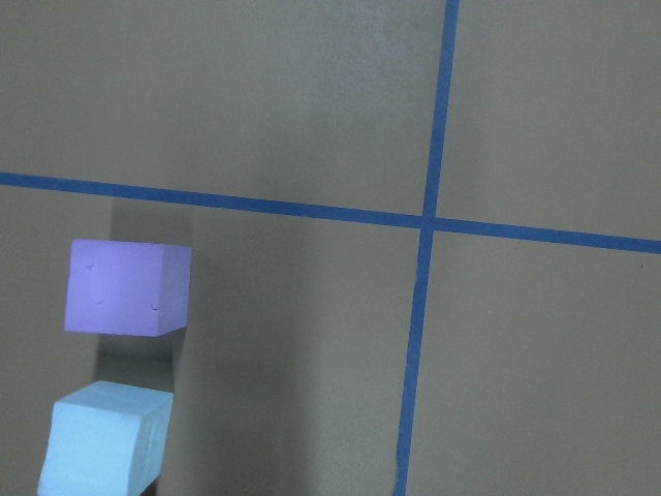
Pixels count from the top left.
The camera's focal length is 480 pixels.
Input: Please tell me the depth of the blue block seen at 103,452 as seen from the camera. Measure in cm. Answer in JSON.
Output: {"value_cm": 28.4}
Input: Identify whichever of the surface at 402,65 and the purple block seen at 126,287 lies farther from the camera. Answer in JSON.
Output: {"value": "surface at 402,65"}
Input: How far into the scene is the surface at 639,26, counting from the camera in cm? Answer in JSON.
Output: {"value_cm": 36.0}
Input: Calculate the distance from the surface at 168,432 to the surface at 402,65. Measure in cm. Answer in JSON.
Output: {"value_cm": 33.1}
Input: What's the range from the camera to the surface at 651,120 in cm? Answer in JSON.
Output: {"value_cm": 35.9}
